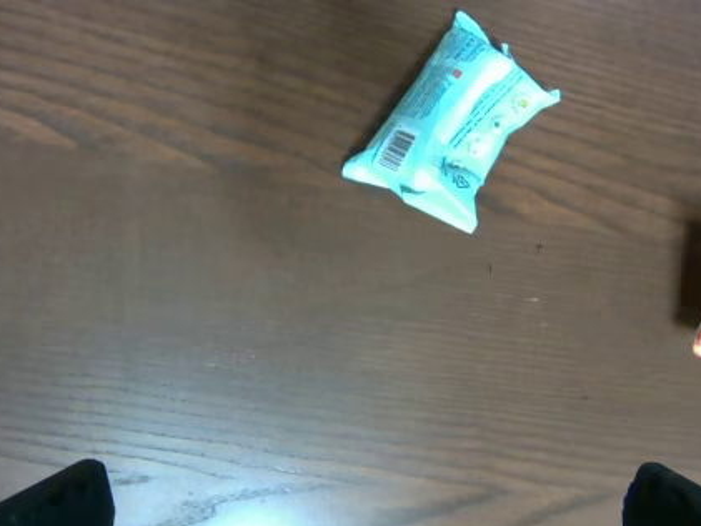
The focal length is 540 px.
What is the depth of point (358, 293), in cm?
33.7
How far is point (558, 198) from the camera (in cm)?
36.7
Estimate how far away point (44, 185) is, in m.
0.300
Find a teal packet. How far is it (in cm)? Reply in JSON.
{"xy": [473, 99], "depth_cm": 31.8}
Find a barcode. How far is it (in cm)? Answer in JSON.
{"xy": [397, 148], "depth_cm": 30.8}
